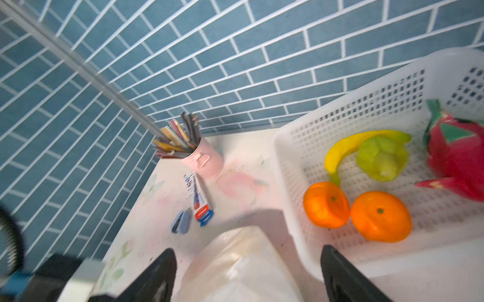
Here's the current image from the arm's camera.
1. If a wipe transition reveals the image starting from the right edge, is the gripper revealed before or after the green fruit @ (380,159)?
after
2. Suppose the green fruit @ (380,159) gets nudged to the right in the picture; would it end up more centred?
no
